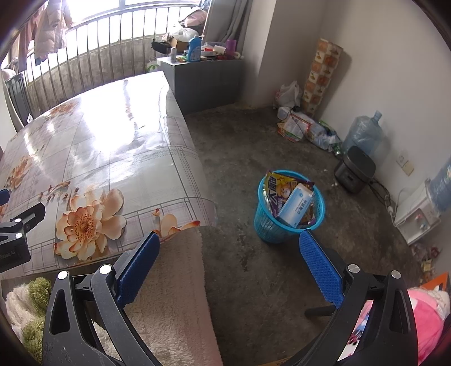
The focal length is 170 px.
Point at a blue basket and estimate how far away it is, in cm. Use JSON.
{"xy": [287, 222], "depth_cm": 51.9}
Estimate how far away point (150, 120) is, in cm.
29.1
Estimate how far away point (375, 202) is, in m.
0.930
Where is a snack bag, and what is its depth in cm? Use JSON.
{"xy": [278, 194], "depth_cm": 58.1}
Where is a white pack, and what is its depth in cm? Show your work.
Location: (296, 204)
Endpoints: (287, 198), (307, 210)
Span in the image = √((307 - 287)² + (210 - 198)²) = 23 px
Actual span ≈ 7.8 cm
Depth = focal length × actual span / span in the image = 170 × 7.8 / 23 = 57.7 cm
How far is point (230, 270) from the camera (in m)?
0.594
